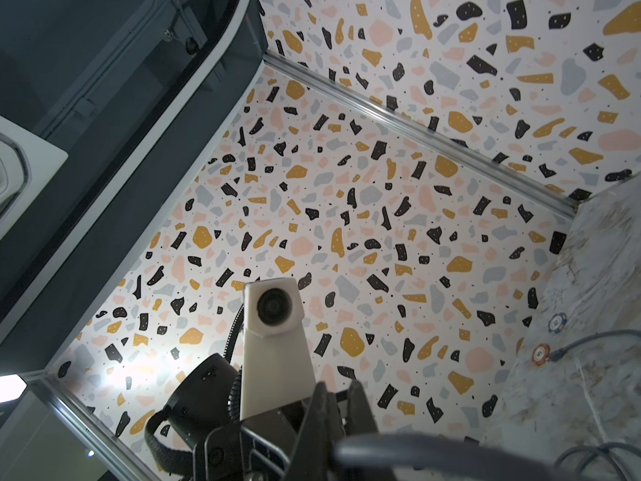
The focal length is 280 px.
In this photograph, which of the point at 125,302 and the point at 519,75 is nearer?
the point at 519,75

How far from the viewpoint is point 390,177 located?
0.753 m

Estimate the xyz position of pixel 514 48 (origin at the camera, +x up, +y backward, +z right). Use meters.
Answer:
(0.311, -0.456, 0.339)

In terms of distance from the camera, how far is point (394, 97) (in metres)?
0.713

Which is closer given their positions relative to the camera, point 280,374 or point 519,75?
point 280,374

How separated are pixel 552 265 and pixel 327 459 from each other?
31.46 inches

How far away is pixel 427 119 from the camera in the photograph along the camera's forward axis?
704 mm

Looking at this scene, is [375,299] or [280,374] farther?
[375,299]

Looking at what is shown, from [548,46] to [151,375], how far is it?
1049mm

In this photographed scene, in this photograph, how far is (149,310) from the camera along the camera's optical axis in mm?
777

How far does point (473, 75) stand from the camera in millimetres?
540

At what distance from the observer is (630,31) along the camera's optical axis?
0.353 metres

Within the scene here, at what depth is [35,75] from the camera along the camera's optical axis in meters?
1.219

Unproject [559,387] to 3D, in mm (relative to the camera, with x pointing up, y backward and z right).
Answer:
(-207, -395, 363)

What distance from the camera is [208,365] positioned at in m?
0.233

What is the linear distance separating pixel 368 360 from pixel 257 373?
1.811ft

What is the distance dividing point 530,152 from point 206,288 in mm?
860

